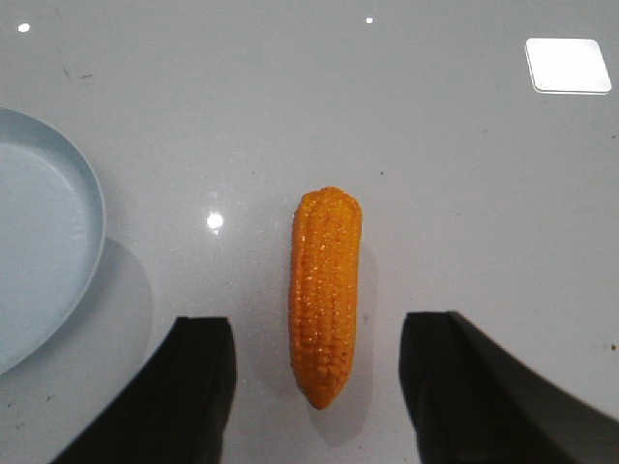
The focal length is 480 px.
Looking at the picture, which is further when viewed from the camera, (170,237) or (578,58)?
(578,58)

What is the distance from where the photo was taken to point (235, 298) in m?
0.315

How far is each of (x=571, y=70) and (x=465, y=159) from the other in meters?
0.142

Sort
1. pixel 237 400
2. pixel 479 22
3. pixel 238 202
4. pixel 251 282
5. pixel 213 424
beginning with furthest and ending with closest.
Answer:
1. pixel 479 22
2. pixel 238 202
3. pixel 251 282
4. pixel 237 400
5. pixel 213 424

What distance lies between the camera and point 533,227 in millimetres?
336

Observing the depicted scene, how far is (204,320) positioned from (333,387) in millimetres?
167

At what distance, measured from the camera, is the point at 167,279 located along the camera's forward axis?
32.3cm

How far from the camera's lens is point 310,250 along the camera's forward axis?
28.2 cm

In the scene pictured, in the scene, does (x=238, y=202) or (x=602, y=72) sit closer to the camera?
(x=238, y=202)

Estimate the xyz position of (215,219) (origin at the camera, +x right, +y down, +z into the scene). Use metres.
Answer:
(-0.066, -0.001, 0.347)

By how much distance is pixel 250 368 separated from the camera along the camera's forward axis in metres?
0.291

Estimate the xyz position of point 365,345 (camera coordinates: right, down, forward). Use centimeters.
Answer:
(3.7, 7.8, 29.7)

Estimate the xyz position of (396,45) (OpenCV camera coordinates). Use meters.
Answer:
(0.082, -0.160, 0.438)

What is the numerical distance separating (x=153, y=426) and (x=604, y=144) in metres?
0.401

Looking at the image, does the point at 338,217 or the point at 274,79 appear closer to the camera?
the point at 338,217

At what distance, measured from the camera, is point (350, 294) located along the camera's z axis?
0.277 m

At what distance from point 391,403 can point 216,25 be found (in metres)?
0.370

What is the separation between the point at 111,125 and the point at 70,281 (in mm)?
141

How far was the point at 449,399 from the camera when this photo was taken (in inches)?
3.42

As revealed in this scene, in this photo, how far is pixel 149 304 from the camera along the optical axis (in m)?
0.314

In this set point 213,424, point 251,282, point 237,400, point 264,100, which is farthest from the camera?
point 264,100

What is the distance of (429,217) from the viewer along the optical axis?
0.342 metres

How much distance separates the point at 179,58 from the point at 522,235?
0.327 m
